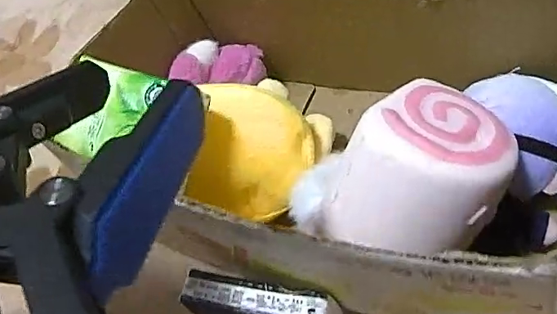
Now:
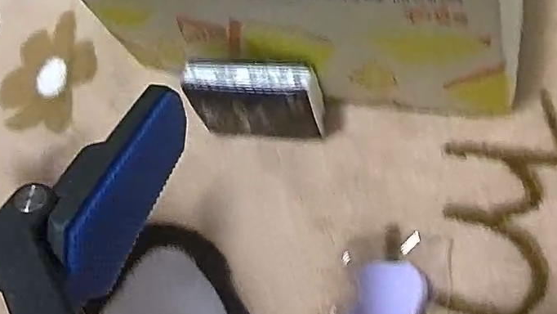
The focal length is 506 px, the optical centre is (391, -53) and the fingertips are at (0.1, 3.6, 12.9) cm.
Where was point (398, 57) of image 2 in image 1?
[432, 305]
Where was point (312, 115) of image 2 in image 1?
out of view
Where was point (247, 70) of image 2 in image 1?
[255, 293]
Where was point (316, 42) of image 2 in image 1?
[336, 281]
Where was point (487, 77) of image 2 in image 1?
out of view
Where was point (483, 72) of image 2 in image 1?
out of view
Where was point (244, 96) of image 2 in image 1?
out of view
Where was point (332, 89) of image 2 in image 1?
[355, 307]
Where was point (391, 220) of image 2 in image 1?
out of view
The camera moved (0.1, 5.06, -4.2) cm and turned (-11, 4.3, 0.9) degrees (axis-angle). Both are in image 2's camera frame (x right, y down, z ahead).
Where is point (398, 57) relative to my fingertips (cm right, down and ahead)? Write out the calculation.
In image 1: (432, 305)
Lens distortion: too large to triangulate
Estimated depth ≈ 21.2 cm
Right of the camera = (x - centre x) * depth / focal length = (398 - 391) * 21.2 / 506 = 0.3 cm
Down from the camera = (y - centre y) * depth / focal length = (57 - (-53)) * 21.2 / 506 = 4.6 cm
Offset = (right, down, depth) - fingertips = (0.3, 4.6, 21.2) - (0.1, 3.6, 12.9) = (0.2, 1.0, 8.3) cm
Would closing now pinch that exact spot? no
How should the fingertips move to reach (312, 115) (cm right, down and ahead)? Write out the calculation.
In image 1: out of view, so can't triangulate
Estimated depth ≈ 23.0 cm
Right of the camera ≈ -3.8 cm
Down from the camera ≈ 8.1 cm
Offset = (right, down, depth) - fingertips = (-3.8, 8.1, 23.0) - (0.1, 3.6, 12.9) = (-3.9, 4.5, 10.1) cm
Would closing now pinch that exact spot? no
